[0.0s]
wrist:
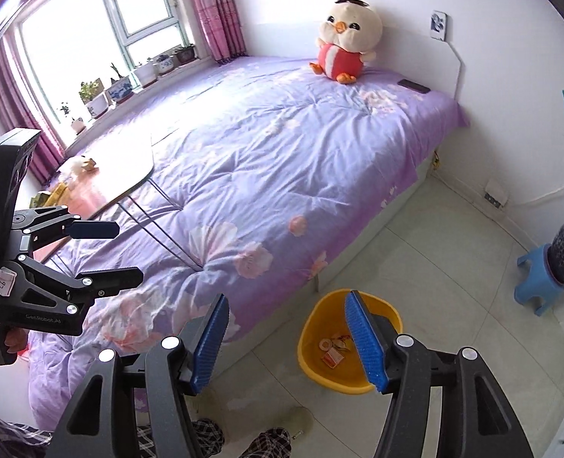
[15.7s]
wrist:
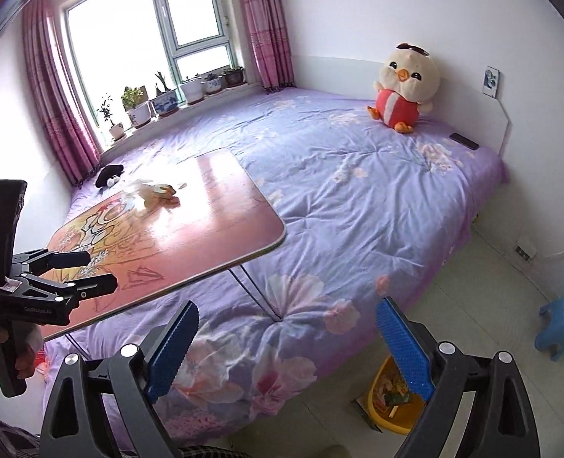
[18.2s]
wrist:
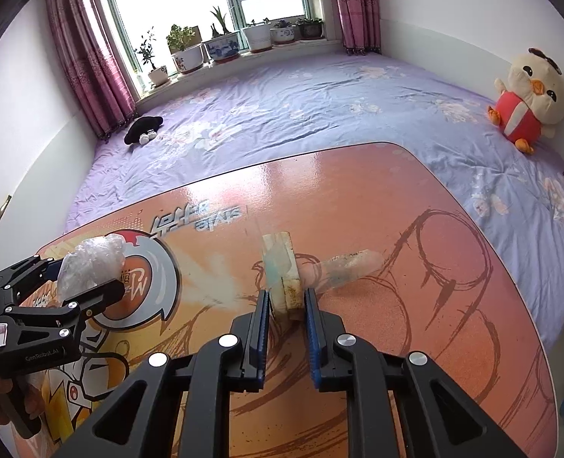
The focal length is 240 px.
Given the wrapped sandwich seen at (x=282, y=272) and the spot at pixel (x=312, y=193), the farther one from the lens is the spot at pixel (x=312, y=193).
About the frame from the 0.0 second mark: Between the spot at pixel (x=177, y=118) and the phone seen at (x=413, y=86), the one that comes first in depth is the phone seen at (x=413, y=86).
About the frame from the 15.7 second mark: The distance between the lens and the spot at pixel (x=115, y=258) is 290 millimeters.
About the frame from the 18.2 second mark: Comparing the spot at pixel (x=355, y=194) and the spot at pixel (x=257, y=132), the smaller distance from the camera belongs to the spot at pixel (x=355, y=194).
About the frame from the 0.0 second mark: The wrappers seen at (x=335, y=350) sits 606 millimeters from the camera.
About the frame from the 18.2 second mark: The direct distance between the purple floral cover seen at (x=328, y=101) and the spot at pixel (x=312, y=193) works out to 882 millimeters.
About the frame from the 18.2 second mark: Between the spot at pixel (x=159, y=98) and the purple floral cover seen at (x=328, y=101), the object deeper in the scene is the spot at pixel (x=159, y=98).
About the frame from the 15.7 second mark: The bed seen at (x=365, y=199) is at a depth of 685 millimeters.
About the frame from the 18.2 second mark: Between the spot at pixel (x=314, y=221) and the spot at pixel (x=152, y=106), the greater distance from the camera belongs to the spot at pixel (x=152, y=106).
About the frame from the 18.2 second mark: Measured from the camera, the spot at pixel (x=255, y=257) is 157 millimeters away.
